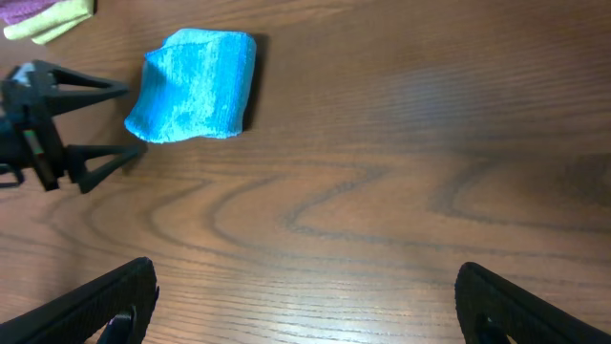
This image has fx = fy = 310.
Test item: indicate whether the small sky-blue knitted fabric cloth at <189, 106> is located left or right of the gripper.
left

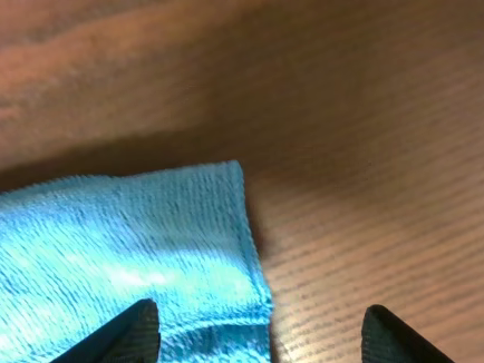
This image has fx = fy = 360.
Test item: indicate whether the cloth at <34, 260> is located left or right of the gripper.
left

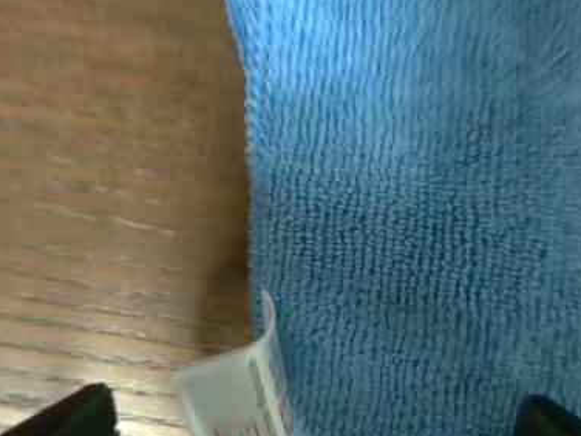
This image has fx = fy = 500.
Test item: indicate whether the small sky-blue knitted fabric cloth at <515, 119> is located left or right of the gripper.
right

